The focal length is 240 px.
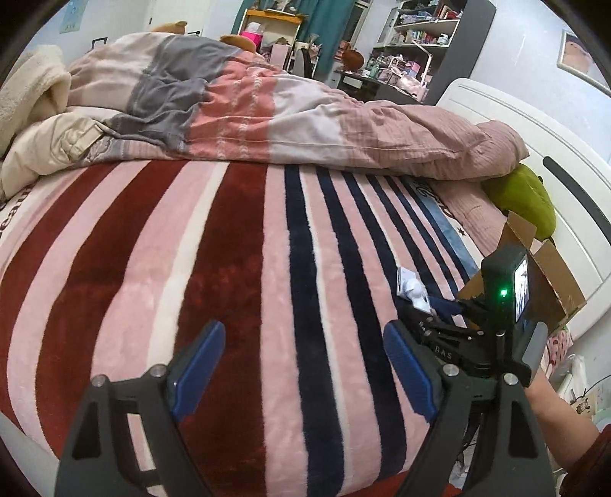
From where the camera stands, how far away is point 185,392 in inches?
2.52

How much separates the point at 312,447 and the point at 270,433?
1.42 inches

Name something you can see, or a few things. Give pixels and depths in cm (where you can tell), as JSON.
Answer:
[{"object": "green plush", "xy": [526, 199]}, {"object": "white headboard", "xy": [535, 133]}, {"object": "blanket", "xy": [190, 287], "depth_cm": 20.8}, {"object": "rumpled duvet", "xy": [267, 107], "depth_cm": 39.2}]

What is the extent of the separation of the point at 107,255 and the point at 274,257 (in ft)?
0.648

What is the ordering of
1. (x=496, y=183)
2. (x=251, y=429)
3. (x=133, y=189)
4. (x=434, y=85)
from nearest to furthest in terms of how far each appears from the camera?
(x=251, y=429) < (x=133, y=189) < (x=496, y=183) < (x=434, y=85)

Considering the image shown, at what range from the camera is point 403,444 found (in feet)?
0.512

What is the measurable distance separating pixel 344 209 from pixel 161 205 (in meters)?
0.291

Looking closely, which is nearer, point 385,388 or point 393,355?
point 393,355

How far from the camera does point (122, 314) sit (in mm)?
161

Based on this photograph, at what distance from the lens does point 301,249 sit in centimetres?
29.4

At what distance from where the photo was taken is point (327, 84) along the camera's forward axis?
217.8 centimetres

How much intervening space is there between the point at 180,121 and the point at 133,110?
12.7 cm

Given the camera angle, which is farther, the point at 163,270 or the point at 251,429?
the point at 163,270

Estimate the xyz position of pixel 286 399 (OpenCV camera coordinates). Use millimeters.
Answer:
(-14, 114, 165)

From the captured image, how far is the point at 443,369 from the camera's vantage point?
69 mm

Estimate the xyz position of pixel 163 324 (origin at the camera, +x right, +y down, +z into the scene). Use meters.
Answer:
(-0.123, 0.057, 0.172)

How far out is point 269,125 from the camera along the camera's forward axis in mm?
390

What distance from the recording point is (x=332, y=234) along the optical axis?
1.103 feet
